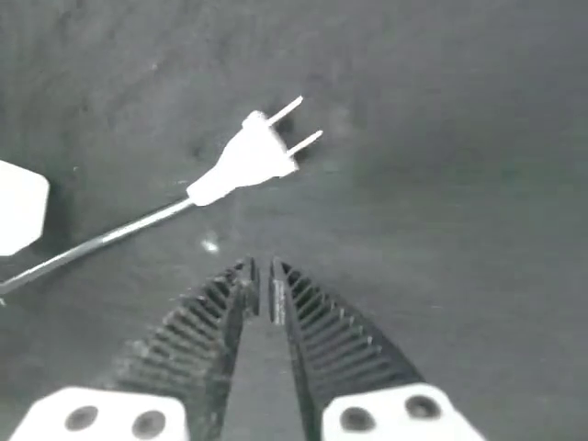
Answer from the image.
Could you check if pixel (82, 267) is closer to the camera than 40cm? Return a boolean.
true

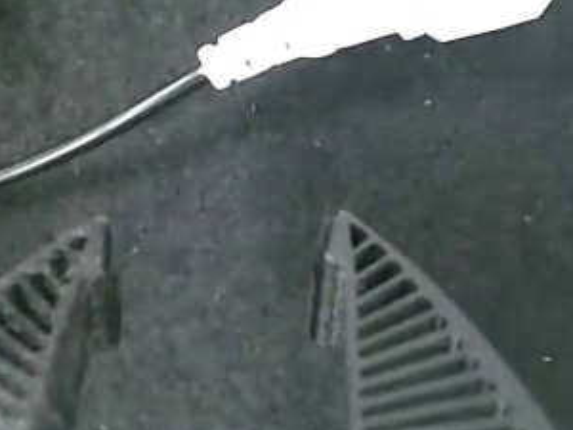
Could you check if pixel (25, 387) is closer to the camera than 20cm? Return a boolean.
true

